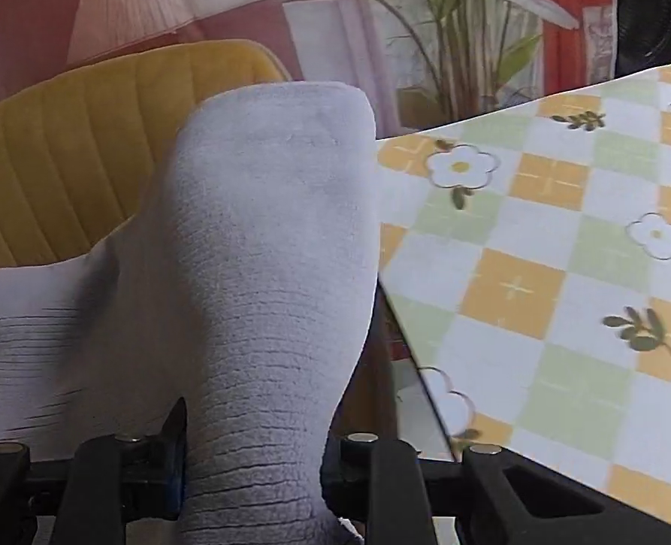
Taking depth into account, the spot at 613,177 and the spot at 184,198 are 338 mm apart.
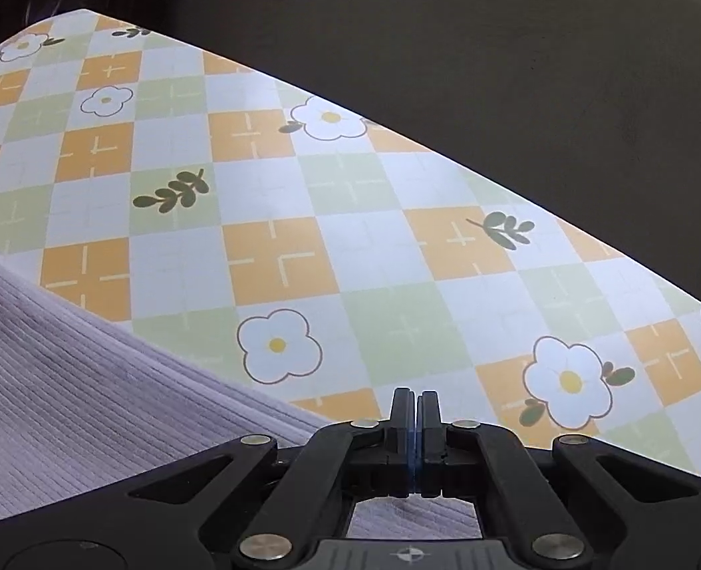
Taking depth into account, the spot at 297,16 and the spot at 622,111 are 691 mm apart.
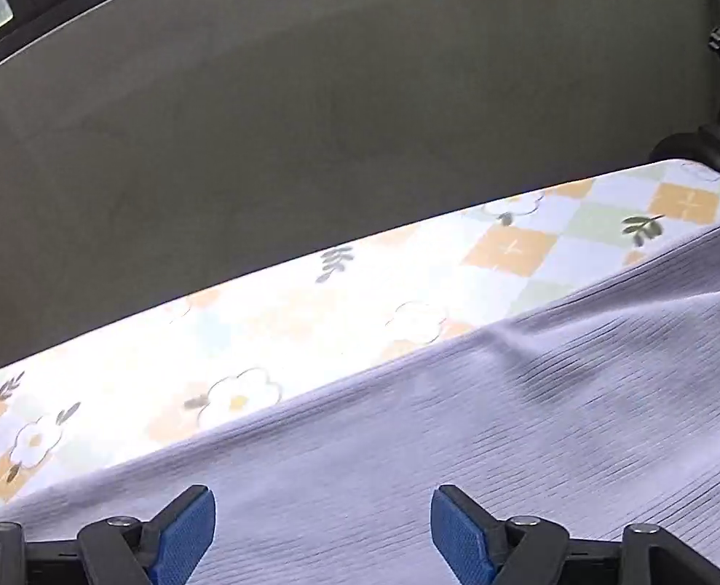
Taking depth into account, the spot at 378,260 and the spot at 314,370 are 113 mm apart.
